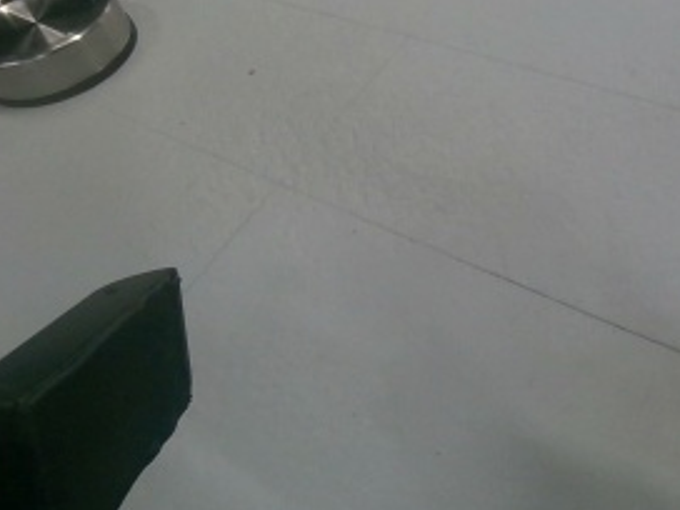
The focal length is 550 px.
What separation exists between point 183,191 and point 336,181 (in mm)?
56

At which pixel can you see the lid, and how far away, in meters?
(46, 38), 0.245 meters

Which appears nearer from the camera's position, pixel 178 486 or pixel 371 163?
pixel 178 486

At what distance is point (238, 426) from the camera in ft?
0.496

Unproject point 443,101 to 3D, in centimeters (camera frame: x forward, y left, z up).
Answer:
(20.5, -4.0, 5.9)

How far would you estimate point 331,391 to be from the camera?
15.1 centimetres

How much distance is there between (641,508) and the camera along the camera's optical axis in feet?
0.392

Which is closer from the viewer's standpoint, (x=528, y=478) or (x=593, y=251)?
(x=528, y=478)

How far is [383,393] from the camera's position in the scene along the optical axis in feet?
0.483

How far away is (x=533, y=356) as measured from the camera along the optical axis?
0.144 m

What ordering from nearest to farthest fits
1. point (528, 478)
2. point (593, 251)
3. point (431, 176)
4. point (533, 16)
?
point (528, 478) → point (593, 251) → point (431, 176) → point (533, 16)

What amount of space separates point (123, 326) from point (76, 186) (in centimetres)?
16.2

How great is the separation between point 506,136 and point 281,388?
0.116 meters

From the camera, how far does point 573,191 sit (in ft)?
0.561

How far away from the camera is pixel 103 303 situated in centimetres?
8.0

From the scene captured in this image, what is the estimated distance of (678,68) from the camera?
7.57 inches

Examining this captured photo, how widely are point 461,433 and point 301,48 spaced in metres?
0.177

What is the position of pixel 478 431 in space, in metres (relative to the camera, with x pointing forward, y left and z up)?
(0.136, -0.036, -0.045)
